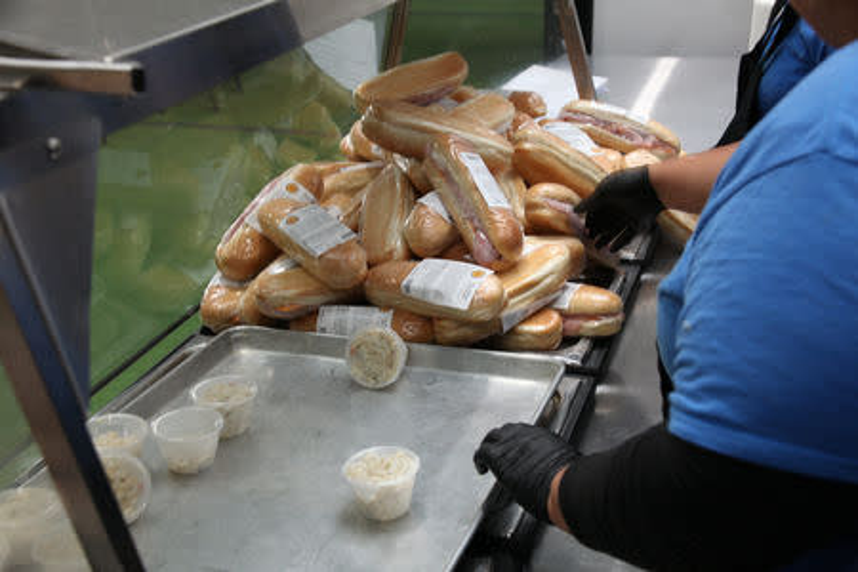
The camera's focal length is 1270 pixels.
Measured from the camera, the bread roll at [439, 288] is 1.52 m away.
Measured from the camera, the food container at [382, 481] is 1.28 m away.
Measured from the camera, the wrapped sandwich roll at [424, 130] is 1.66 m away.
Measured from the camera, pixel [817, 300] is 0.99 m away.
Measured from the camera, pixel [773, 300] is 0.99 m away.
